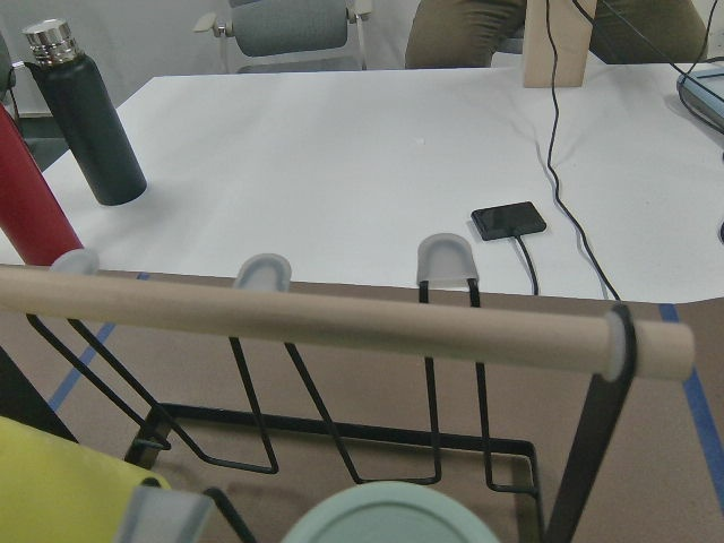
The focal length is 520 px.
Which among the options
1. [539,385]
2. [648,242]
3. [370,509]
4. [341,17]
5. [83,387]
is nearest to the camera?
[370,509]

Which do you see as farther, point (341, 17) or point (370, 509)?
point (341, 17)

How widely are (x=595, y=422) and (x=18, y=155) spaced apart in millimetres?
589

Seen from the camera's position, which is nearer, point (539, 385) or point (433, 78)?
point (539, 385)

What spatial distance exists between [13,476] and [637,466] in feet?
0.932

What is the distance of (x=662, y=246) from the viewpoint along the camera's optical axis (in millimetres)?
561

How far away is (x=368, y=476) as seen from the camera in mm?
293

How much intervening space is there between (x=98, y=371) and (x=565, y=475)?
0.319 metres

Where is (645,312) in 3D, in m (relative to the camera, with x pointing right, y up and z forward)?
(0.194, -0.027, 0.359)

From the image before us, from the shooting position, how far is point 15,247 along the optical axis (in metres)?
0.589

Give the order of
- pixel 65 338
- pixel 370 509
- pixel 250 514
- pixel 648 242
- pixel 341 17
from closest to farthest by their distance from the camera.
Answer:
pixel 370 509 → pixel 250 514 → pixel 65 338 → pixel 648 242 → pixel 341 17

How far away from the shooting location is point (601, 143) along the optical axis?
0.725 m

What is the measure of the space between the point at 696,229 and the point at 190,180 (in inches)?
25.32

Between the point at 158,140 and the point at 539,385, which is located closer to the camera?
the point at 539,385

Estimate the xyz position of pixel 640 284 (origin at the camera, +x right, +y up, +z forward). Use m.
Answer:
(0.278, -0.011, 0.522)

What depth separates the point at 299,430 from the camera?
318 millimetres

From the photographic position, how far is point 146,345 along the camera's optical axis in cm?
38.4

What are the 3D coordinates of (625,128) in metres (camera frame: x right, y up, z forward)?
(0.376, 0.208, 0.750)

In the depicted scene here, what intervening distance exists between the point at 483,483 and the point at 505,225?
1.199ft

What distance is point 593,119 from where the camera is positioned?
778mm

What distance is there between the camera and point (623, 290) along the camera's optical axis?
1.703 ft

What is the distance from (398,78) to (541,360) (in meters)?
0.906

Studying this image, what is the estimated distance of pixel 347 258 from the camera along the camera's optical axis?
1.943 feet
